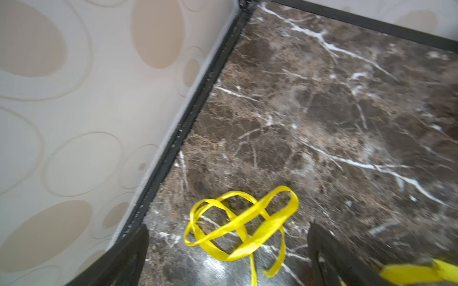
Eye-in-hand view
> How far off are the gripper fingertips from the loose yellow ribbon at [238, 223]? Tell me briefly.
The fingertips are 18.1 cm from the loose yellow ribbon.
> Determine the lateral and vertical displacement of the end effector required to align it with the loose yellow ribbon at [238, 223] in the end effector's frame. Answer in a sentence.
It's 1.8 cm to the right and 13.8 cm down in the gripper's frame.
